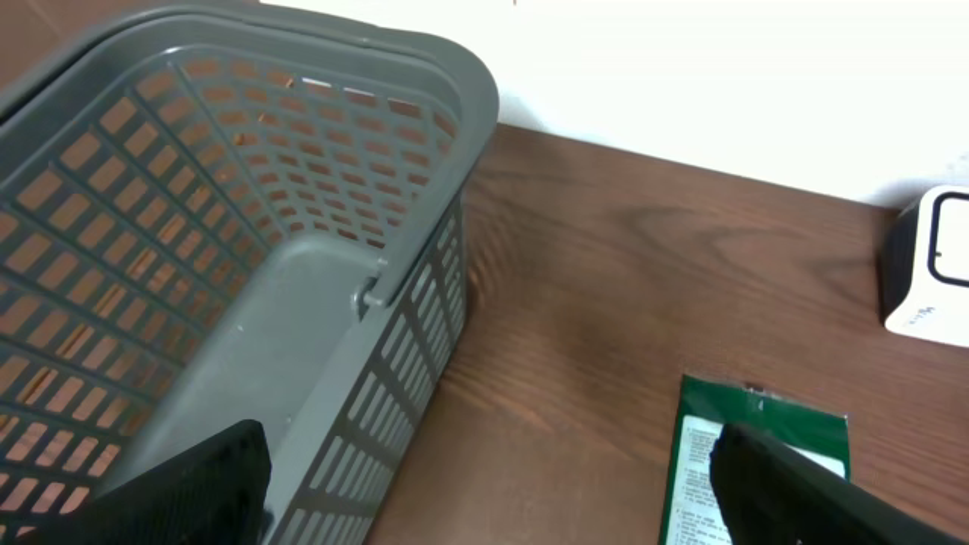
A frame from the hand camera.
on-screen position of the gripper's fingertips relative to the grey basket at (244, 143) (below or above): Below.
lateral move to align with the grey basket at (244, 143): 21.8 cm left.
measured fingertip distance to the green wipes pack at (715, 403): 41.2 cm.
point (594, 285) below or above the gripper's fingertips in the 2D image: Above.
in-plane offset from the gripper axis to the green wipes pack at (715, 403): 20.6 cm right, 22.8 cm down.
